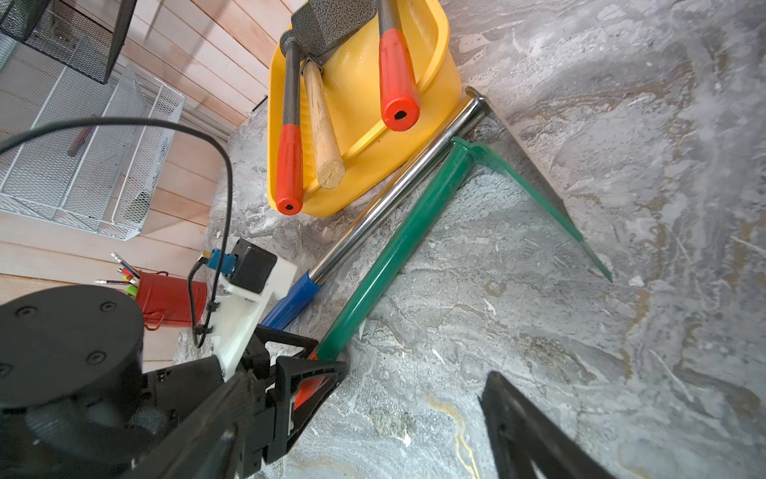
<question>quick one: wrist camera frame, up or down for the fingers to point at the wooden handle at pixel x=328, y=162
(a) up
(b) down</question>
<answer>a</answer>
<question>Which way must you shift to be aligned with the wooden handle at pixel x=328, y=162: left or right?
(a) right
(b) left</question>
<answer>b</answer>
<question>Along the approach vector, what's the offset from the TCP to the wooden handle at pixel x=328, y=162?
(a) 16.1 cm
(b) 7.4 cm
(c) 3.4 cm</question>
<answer>a</answer>
